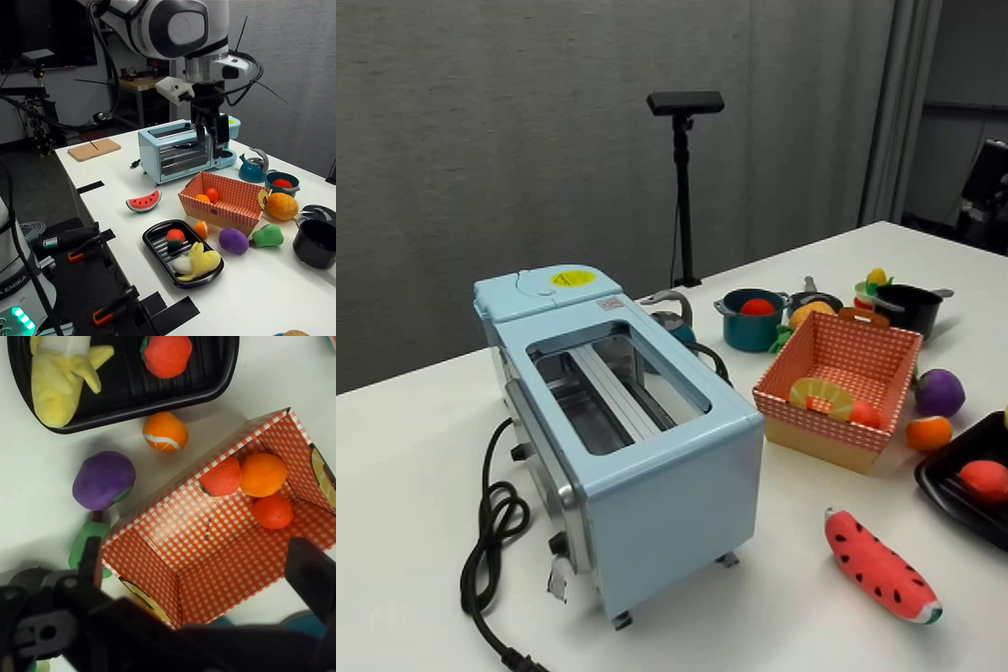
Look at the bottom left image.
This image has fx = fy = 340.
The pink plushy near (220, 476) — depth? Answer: The estimated depth of the pink plushy near (220, 476) from the camera is 41.5 cm.
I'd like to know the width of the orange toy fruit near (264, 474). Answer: The width across the orange toy fruit near (264, 474) works out to 5.5 cm.
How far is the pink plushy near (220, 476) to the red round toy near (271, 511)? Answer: From the pink plushy near (220, 476) to the red round toy near (271, 511) it is 8.6 cm.
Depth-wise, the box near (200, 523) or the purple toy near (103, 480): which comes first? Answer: For the box near (200, 523) versus the purple toy near (103, 480), closer to the camera is the purple toy.
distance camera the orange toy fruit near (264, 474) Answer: The estimated depth of the orange toy fruit near (264, 474) from the camera is 41.8 cm.
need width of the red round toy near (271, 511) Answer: A grasp on the red round toy near (271, 511) requires a jaw opening of about 4.6 cm.
